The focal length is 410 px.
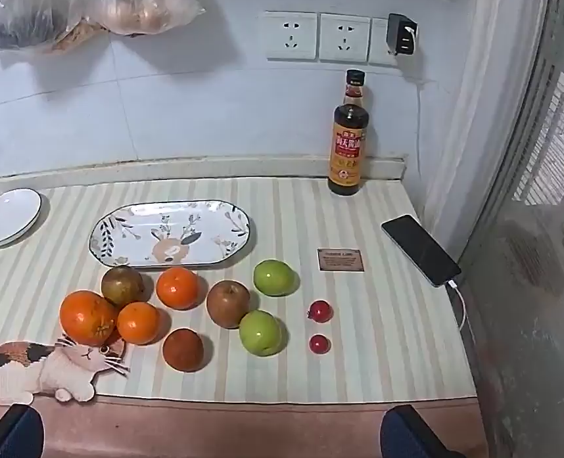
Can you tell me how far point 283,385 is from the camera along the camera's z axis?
1.656 ft

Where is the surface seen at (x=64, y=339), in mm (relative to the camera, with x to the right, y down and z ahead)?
(-324, 160, 532)

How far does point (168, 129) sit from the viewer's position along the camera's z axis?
755mm

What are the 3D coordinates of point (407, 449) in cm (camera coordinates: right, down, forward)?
(3.6, 5.6, 9.3)

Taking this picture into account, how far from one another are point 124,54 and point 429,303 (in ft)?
2.165

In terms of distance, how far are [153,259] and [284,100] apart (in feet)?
1.222

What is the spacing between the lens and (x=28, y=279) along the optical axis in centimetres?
61.1

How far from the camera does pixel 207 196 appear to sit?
0.783 m

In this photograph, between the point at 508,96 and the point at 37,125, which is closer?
the point at 508,96

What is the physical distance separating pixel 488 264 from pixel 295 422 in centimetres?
46.5

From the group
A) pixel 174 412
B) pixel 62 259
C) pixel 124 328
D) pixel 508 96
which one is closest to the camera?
pixel 174 412

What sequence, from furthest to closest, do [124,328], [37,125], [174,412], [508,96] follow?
[37,125] > [508,96] > [124,328] > [174,412]

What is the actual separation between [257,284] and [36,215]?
1.538ft

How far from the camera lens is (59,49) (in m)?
0.562

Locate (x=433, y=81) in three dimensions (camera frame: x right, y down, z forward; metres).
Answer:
(0.295, -0.287, 0.707)

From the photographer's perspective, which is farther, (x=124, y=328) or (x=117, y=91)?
(x=117, y=91)

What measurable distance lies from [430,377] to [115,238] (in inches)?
22.23

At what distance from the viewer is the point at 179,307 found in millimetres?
571

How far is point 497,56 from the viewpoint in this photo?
534mm

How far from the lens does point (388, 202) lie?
2.614 ft

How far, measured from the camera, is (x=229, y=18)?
0.613 metres

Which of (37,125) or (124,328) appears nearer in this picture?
(124,328)

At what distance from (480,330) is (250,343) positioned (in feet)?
1.496
